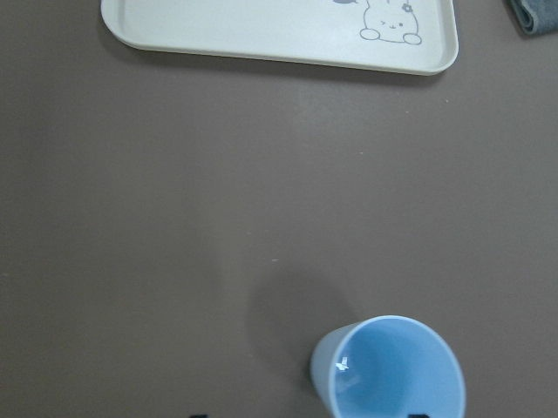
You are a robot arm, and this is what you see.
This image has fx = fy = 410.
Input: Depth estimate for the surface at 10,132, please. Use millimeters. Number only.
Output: 295
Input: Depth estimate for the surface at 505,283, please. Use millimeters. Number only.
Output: 332
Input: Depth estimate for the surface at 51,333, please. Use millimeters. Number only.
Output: 270
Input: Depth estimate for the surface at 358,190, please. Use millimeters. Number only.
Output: 330
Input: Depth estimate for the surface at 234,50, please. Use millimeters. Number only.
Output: 330
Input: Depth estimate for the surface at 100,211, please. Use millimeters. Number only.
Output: 293
